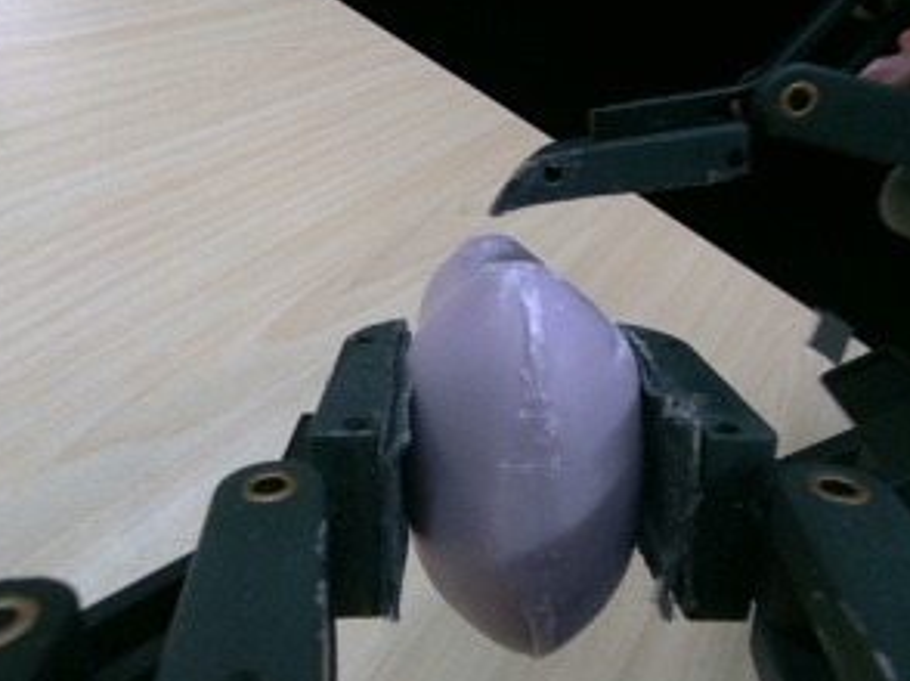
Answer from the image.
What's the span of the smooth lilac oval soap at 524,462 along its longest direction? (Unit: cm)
Looks like 4.9 cm.

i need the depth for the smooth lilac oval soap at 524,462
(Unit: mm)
76 mm or so.

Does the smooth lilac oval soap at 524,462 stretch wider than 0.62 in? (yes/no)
Yes.

